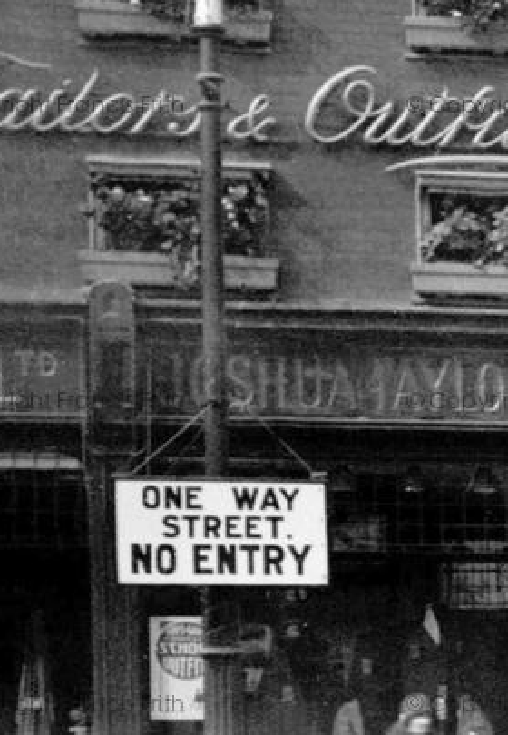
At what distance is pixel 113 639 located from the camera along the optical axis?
18.8 meters

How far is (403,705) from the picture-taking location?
19.5m

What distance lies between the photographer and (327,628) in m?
19.5

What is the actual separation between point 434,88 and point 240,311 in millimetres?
2379

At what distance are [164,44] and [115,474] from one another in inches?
129

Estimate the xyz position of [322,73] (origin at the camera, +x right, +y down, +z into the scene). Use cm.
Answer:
(52, -224, 1962)

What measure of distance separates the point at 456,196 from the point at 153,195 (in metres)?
2.36

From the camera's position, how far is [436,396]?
19.4 metres

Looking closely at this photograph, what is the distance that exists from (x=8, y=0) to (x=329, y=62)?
247 cm

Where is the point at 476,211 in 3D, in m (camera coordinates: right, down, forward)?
(1.71, -1.20, 19.79)

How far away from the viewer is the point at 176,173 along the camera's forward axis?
19.3 m

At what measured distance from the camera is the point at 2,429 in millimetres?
18841

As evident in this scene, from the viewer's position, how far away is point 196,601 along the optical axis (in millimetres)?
19176

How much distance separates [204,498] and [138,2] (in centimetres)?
703

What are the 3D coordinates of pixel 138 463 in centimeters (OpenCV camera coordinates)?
(-84, 70, 1881)

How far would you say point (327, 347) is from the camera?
63.0 feet

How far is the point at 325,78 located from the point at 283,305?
1.83 m

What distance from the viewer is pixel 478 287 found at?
1959 centimetres
